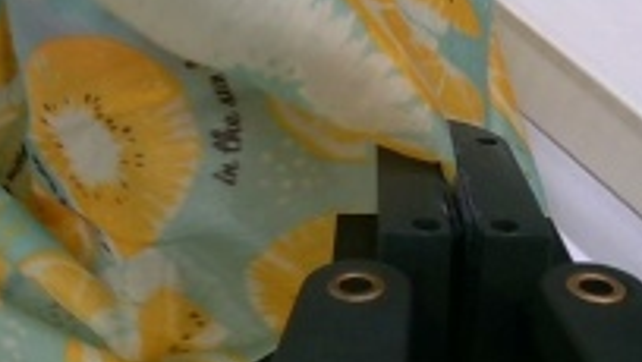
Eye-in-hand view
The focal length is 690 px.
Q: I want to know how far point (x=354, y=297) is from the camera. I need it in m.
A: 0.071m
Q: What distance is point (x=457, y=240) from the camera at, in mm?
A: 83mm
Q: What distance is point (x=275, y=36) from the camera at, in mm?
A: 89mm
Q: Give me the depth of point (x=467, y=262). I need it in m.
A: 0.082m
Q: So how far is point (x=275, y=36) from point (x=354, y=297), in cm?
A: 3.7cm
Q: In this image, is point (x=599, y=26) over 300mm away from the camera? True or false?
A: False
